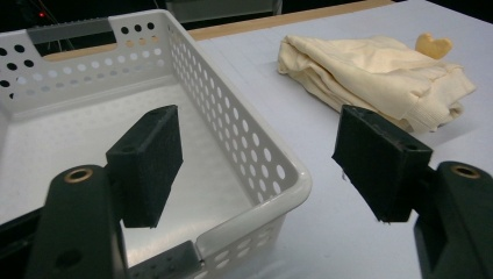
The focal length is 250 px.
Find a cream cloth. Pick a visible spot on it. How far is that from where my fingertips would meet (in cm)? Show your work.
Where the fingertips would meet: at (257, 128), depth ≈ 10.8 cm
Cream cloth: at (369, 73), depth ≈ 25.1 cm
Ahead = object depth - fingertip depth = 25.1 - 10.8 = 14.3 cm
Right of the fingertips ≈ 11.8 cm
Down from the fingertips ≈ -6.1 cm
Straight-line distance = √(ahead² + right² + down²) = √(14.3² + 11.8² + (-6.1)²) = 19.5 cm
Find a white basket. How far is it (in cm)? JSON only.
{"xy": [74, 101], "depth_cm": 29.9}
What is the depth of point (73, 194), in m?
0.064
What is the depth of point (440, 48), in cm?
30.4
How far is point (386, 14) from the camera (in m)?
0.521
